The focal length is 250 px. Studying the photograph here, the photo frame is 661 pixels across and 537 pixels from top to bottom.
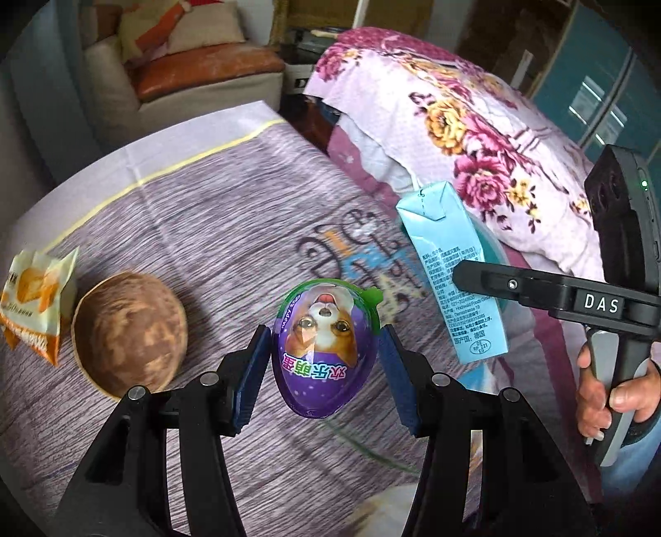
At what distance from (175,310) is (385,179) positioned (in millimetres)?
597

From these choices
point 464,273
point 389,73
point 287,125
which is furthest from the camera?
point 389,73

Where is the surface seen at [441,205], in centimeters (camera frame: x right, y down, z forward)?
(7.1, -3.7, 13.6)

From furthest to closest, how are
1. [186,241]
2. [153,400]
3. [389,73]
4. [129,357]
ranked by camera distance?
[389,73], [186,241], [129,357], [153,400]

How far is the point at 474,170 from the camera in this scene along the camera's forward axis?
0.397 m

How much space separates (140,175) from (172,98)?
2.535 feet

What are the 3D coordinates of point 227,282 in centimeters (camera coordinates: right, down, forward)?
(-8.3, 1.2, 20.9)

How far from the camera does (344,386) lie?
10.0 centimetres

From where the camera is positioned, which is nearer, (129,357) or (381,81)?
(129,357)

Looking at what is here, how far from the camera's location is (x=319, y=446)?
0.157 metres

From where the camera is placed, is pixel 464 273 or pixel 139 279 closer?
pixel 464 273

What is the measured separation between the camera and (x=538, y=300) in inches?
3.60

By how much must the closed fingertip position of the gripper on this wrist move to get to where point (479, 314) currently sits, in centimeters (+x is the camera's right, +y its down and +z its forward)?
(10.1, -0.6, 0.8)

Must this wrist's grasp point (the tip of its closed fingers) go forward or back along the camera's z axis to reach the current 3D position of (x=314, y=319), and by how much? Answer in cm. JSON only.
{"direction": "back", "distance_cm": 2.7}

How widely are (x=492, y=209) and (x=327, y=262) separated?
14.41 inches

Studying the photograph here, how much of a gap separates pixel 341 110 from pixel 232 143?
44.2cm

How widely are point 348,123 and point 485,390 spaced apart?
0.691 m

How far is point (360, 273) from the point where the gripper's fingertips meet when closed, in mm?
119

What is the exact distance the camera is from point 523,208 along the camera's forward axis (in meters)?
0.338

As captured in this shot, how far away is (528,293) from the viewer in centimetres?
9.8

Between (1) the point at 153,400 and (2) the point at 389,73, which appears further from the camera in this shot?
(2) the point at 389,73

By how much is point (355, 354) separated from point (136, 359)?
0.585ft

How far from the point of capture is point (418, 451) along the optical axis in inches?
6.42

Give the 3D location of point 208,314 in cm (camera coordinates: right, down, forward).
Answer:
(-9.4, 3.8, 19.2)

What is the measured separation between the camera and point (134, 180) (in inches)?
9.71

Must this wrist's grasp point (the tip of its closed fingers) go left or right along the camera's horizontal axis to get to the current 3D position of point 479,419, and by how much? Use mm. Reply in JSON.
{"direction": "right", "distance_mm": 50}

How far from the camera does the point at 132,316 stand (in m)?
0.171
